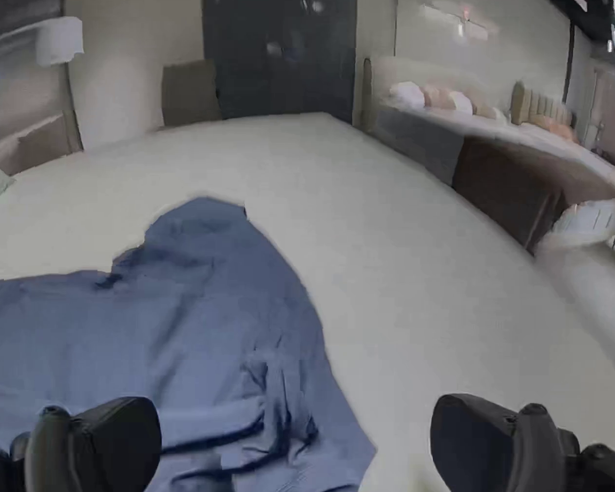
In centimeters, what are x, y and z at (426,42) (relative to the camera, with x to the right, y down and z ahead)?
(131.1, -226.2, 236.0)

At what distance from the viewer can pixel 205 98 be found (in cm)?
155.7

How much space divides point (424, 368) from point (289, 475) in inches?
5.53

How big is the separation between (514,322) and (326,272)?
22.7 centimetres

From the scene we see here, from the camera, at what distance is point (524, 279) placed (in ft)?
1.01

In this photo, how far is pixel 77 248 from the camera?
1.087 ft

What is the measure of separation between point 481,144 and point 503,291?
55.29 inches

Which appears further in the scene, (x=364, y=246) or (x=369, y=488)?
(x=364, y=246)

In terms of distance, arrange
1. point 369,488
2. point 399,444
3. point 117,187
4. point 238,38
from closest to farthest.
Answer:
point 369,488, point 399,444, point 117,187, point 238,38

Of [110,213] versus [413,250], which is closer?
[413,250]

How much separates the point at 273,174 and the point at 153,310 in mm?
388

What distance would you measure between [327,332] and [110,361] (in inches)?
7.75

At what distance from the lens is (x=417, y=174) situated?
595 mm

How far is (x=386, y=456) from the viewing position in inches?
5.86

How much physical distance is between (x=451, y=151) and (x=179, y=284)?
5.904ft

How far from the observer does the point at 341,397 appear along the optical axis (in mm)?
184

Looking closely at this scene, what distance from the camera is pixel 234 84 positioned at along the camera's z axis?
7.562 feet

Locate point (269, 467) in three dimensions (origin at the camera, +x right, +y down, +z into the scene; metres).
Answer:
(-0.024, 0.141, 0.138)

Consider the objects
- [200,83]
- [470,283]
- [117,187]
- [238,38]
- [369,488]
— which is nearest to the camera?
[369,488]

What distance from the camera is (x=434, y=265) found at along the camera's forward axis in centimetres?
32.6

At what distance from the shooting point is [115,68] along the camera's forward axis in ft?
5.93

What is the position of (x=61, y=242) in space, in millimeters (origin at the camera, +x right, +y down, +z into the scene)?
(-414, -15, 345)

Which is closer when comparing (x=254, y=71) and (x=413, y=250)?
(x=413, y=250)
